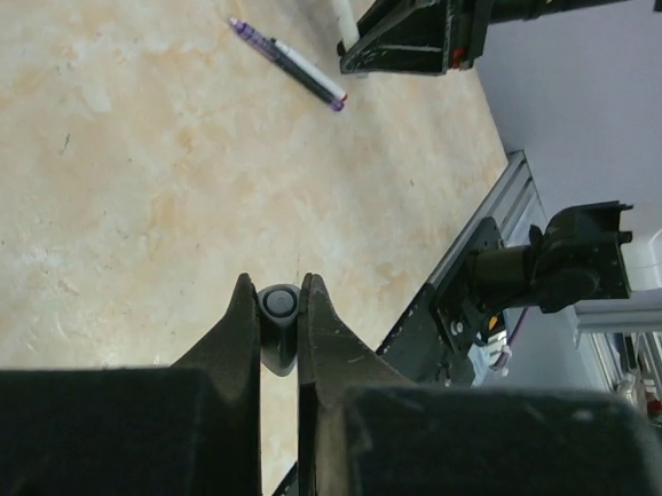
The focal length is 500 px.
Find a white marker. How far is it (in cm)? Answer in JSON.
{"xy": [282, 46], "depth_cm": 36.3}
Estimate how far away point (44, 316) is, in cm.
21.8
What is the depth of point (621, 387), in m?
0.902
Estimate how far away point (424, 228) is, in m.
0.488
